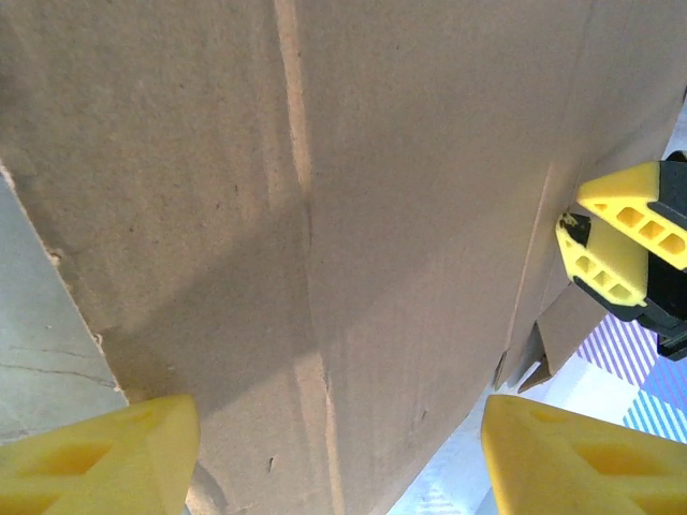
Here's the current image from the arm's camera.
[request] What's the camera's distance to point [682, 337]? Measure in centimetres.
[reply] About 23.5 cm.
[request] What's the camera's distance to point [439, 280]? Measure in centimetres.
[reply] About 17.3 cm.
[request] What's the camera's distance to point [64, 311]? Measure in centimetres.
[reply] About 8.1 cm.
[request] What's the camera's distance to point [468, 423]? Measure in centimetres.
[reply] About 31.6 cm.
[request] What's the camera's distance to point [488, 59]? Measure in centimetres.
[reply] About 13.4 cm.
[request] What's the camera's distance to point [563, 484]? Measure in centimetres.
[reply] About 6.3 cm.
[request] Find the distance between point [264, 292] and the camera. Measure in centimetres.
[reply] About 10.3 cm.
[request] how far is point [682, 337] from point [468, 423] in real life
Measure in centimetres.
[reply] About 14.8 cm.
